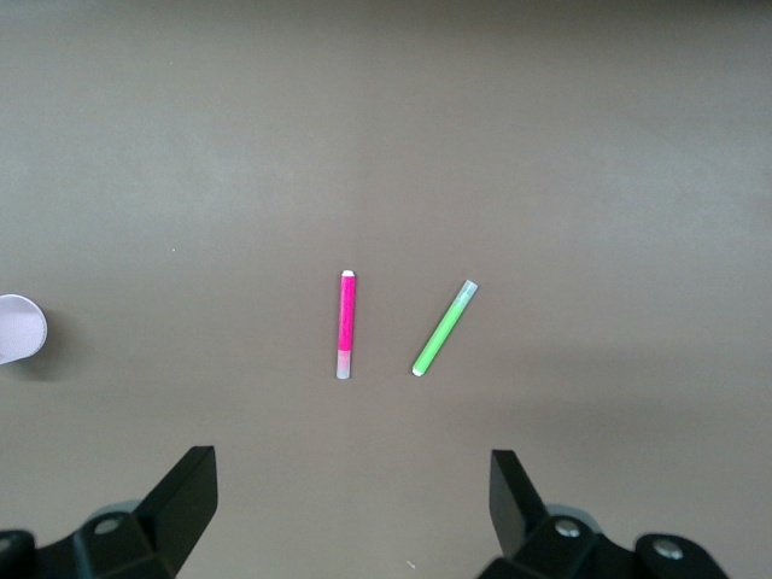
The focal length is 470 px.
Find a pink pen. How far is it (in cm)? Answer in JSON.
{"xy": [346, 278], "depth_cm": 55.9}
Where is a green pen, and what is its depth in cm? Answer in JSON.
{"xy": [454, 313], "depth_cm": 56.2}
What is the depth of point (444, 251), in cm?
56.6
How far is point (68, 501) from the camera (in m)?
0.610
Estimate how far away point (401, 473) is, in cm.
59.5
